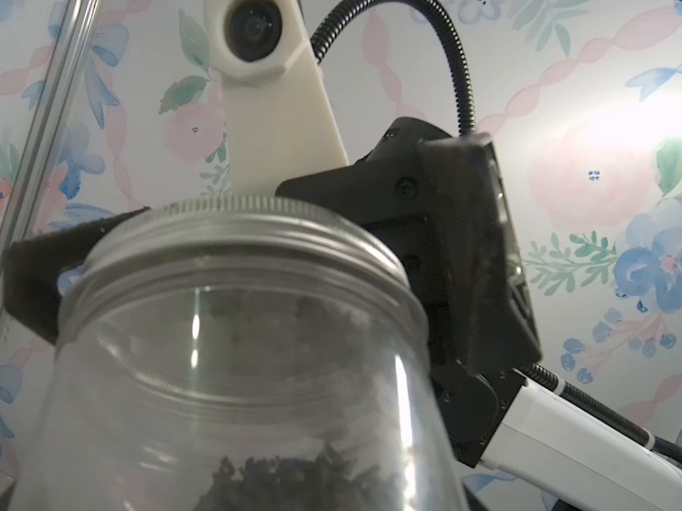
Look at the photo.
Checking: how far is the surface at (538, 78) from my camera right now?
1) 145.6 cm
2) 66.6 cm
Answer: 2)
How far off is the surface at (17, 385) from whoever took this picture?
1) 67.7 cm
2) 44.5 cm
Answer: 1)
In this picture, how far from the camera is the surface at (590, 93)?
1) 285.8 cm
2) 67.5 cm
3) 138.9 cm
4) 588.1 cm
Answer: 2)
Which one's further back, the surface at (141, 40) or the surface at (254, 9)?
1) the surface at (254, 9)
2) the surface at (141, 40)
Answer: 2)
How much distance separates the camera from the surface at (672, 421)?
1) 125.0 cm
2) 74.0 cm
Answer: 2)
How far from the camera would you say the surface at (606, 163) is?
1) 36.6 cm
2) 130.0 cm
3) 69.0 cm
4) 245.0 cm
Answer: 3)
